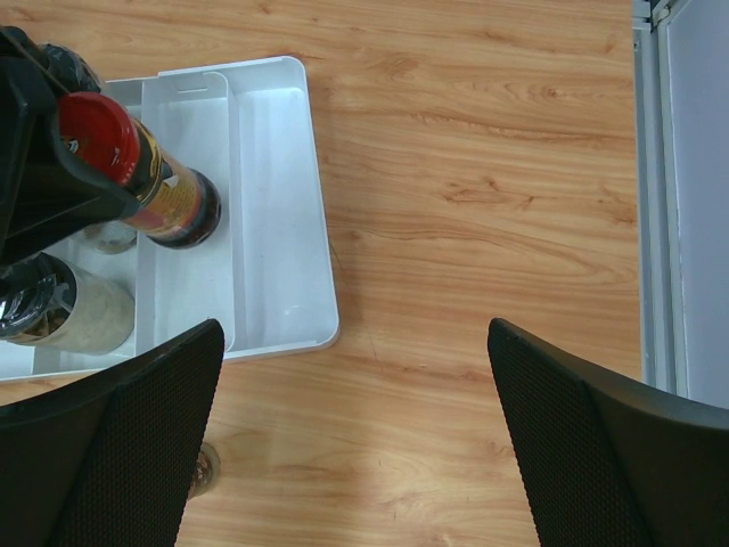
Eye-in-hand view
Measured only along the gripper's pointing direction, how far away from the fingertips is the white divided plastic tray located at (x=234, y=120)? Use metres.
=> 0.31
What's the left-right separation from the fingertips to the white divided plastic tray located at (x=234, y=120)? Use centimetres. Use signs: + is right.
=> -12
